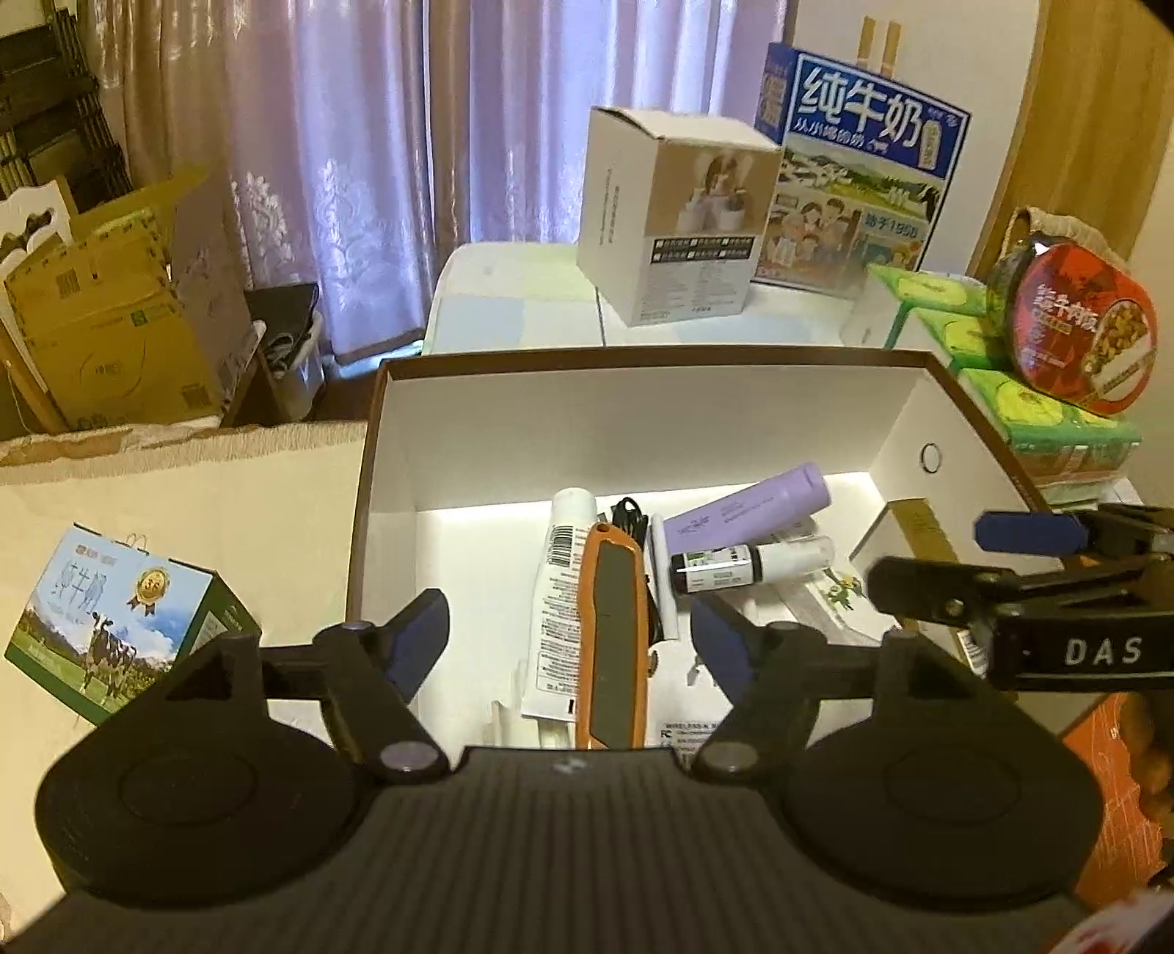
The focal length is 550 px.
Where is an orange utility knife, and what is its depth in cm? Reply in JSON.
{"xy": [613, 638], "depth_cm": 23.9}
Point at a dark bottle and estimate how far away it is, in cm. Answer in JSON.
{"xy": [715, 569], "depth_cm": 27.8}
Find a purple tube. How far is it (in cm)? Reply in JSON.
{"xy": [748, 509], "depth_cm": 29.4}
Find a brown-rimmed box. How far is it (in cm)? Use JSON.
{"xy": [382, 456], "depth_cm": 23.4}
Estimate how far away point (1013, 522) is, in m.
0.179
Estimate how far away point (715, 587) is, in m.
0.279
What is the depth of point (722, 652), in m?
0.109
